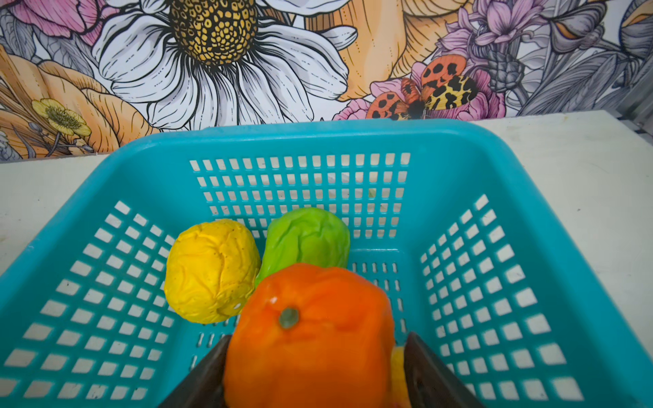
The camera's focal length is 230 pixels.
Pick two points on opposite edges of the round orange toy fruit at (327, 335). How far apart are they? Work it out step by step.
Actual span ~ 5.5 cm
Endpoints: (233, 335), (393, 335)
Span in pixels = 393 - 233 = 160 px
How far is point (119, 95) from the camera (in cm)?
31.9
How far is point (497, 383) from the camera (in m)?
0.113
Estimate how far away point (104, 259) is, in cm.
14.3
